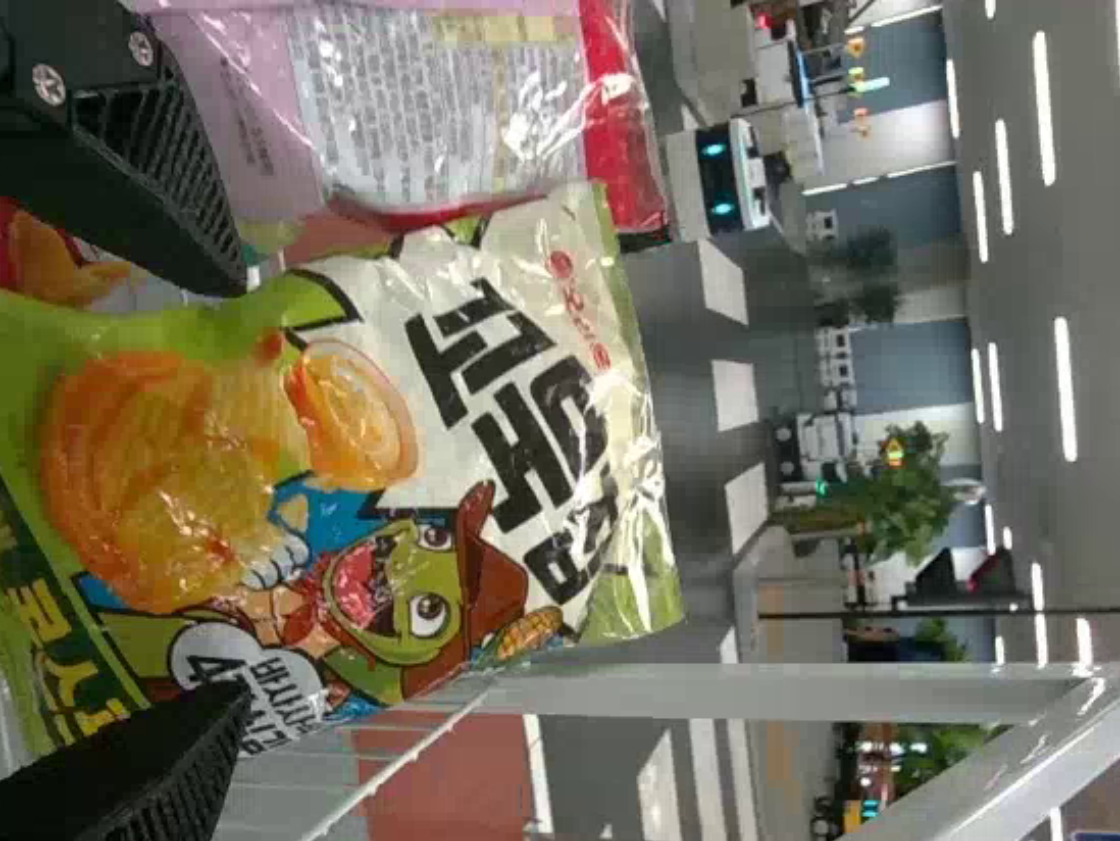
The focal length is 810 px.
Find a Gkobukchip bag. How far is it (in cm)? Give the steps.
Position in the image: (423, 390)
Opposite edges: (261, 288), (310, 730)
Span in pixels = sqrt((310 - 261)^2 + (730 - 288)^2) = 445 px
Physical span ≈ 13.0 cm
Depth = focal length * physical span / span in pixels = 810 * 13.0 / 445 = 23.7 cm
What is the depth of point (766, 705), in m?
0.283
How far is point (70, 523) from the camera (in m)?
0.203
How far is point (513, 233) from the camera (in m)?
0.274
